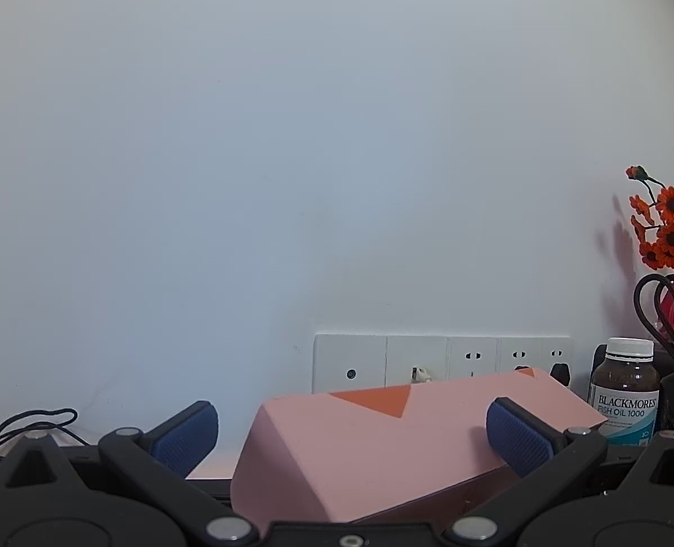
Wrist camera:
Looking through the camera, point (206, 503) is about 6.4 centimeters away.
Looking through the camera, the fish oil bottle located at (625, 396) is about 39.4 centimeters away.
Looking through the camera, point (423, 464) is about 12.5 centimeters away.
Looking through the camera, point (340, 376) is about 46.0 centimeters away.
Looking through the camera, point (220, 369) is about 42.2 centimeters away.
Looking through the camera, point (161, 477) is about 7.1 centimeters away.
